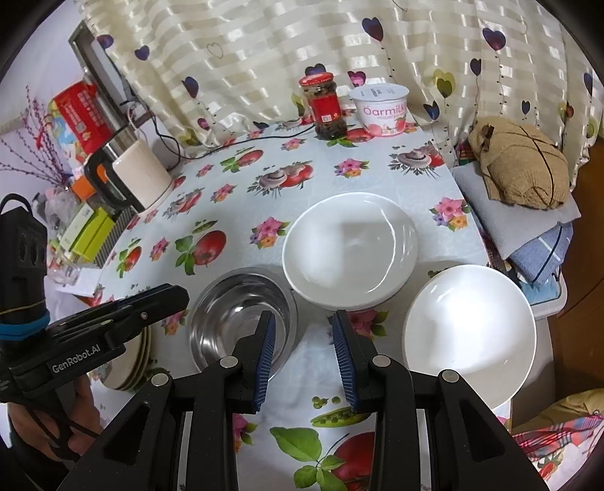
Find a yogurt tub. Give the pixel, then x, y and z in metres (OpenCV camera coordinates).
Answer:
(383, 110), at (0.144, -0.257, 0.329)

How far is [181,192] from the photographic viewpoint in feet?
1.678

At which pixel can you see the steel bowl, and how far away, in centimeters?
(234, 321), 25.1 centimeters

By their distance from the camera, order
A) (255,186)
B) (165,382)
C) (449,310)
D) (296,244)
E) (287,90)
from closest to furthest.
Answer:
1. (165,382)
2. (449,310)
3. (296,244)
4. (255,186)
5. (287,90)

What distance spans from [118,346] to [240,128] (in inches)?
24.42

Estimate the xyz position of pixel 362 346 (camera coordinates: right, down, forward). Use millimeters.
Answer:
(25, 36, 87)

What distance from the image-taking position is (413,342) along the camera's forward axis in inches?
5.43

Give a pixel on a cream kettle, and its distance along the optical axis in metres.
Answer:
(140, 172), 0.450 metres

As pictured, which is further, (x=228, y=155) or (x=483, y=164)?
(x=228, y=155)

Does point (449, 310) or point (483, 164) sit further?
point (483, 164)

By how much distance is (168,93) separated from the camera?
0.448m

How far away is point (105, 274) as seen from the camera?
1.444 ft

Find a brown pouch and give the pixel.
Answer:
[521, 166]

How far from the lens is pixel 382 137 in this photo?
382 mm

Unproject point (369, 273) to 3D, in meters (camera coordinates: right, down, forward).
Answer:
(0.062, 0.015, 0.206)

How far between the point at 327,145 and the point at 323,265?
308 mm

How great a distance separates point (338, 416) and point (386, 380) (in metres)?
0.141

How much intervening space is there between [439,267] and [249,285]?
0.203 m

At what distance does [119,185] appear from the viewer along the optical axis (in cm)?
43.4

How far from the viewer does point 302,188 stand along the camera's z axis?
35.4 centimetres

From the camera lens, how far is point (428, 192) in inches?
10.71

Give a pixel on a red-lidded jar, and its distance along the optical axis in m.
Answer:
(327,108), 0.364 m
